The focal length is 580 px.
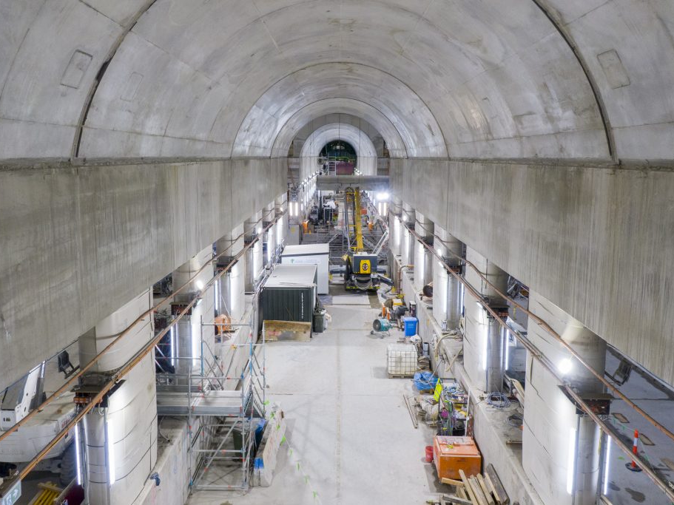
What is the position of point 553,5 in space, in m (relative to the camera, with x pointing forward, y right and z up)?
(5.24, 1.93, 2.21)

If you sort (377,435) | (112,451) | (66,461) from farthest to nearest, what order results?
(377,435)
(66,461)
(112,451)

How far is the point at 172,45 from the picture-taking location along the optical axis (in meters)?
6.54

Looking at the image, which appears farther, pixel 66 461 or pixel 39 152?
pixel 66 461

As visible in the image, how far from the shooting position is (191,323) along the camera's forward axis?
12.7m

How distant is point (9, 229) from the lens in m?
4.33

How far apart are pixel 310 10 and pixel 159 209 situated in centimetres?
351

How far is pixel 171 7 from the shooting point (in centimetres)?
571

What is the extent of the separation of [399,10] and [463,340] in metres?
9.18

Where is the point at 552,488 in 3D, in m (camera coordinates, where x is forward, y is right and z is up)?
(8.43, 3.10, -3.40)

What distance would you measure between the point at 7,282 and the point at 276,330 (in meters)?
15.9

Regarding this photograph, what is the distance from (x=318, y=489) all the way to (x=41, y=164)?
842 cm

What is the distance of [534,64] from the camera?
651cm

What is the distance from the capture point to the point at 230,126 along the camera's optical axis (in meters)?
12.3

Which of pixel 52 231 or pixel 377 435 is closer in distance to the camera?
pixel 52 231

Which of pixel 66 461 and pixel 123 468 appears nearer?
pixel 123 468

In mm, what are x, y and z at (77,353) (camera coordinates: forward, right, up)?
(13902, -6186, -2414)

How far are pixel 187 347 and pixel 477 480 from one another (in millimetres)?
6541

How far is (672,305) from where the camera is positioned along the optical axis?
4500 millimetres

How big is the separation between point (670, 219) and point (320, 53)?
28.4 ft

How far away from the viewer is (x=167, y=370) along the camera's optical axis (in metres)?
13.1

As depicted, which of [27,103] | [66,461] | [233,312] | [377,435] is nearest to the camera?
[27,103]

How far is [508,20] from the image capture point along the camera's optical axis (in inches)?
242
